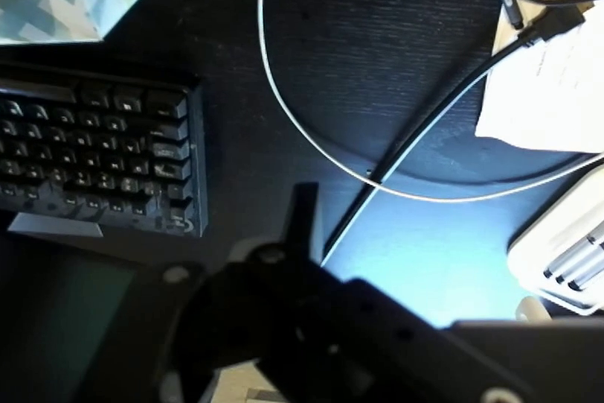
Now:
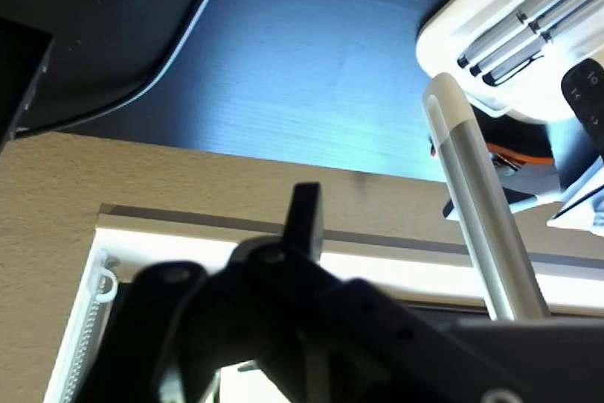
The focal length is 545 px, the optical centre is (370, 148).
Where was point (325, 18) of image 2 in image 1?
[431, 244]
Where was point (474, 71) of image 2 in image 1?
[558, 280]
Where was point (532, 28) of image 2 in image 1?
[602, 247]
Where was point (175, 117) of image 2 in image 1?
hidden
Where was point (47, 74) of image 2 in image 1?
hidden
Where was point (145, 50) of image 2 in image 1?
hidden
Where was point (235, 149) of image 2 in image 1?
hidden
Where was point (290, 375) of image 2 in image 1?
on the gripper
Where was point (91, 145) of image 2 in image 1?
hidden
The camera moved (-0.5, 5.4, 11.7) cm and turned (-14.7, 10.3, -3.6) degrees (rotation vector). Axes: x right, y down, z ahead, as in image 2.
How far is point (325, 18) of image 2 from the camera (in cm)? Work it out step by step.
In image 1: (431, 244)
Lens distortion: small
Corrected for the turn = (431, 244) rotated by (14.7, -10.3, 3.6) degrees = (330, 103)
Parallax in y = 103 - 18 = 85 px
Pixels from centre = 103 - 148 = -45 px
Depth = (focal length · move down - pixels from centre · move ahead) / parallax = (545 · 5.4 - (-45) · 11.7) / 85 = (2943 - (-526.5)) / 85 = 3469.5 / 85 = 40.8 cm
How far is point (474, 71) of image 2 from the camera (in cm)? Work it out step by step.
In image 1: (558, 280)
Lens distortion: small
Corrected for the turn = (558, 280) rotated by (14.7, -10.3, 3.6) degrees = (446, 143)
Parallax in y = 143 - 71 = 72 px
Pixels from centre = 143 - 148 = -5 px
Depth = (focal length · move down - pixels from centre · move ahead) / parallax = (545 · 5.4 - (-5) · 11.7) / 72 = (2943 - (-58.5)) / 72 = 3001.5 / 72 = 41.7 cm
